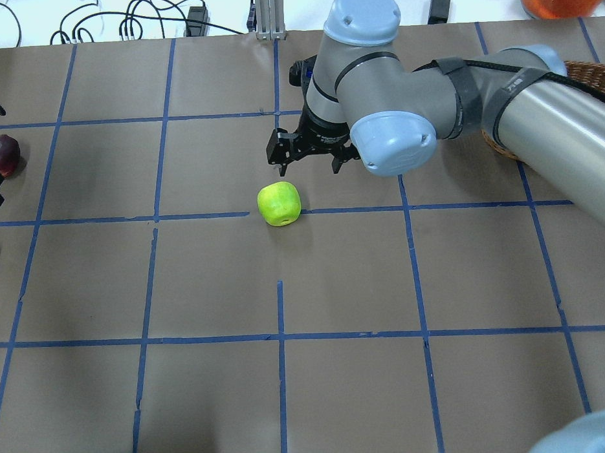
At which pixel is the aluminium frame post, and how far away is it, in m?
(268, 2), 0.975 m
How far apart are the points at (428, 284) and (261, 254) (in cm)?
30.6
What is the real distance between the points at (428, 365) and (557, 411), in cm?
20.6
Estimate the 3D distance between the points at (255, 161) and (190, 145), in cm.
14.3
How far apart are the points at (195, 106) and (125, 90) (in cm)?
17.7
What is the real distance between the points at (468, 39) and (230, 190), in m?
0.66
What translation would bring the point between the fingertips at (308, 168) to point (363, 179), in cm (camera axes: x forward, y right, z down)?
14.3, 12.2, 0.6
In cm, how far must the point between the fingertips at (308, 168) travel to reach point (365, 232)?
19.0
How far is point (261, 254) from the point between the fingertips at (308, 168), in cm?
19.4
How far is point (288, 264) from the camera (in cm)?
83.9
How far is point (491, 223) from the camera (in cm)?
85.0
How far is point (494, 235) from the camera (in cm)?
84.0
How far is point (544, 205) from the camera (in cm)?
86.4
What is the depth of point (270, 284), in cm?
82.7
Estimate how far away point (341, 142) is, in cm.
63.7
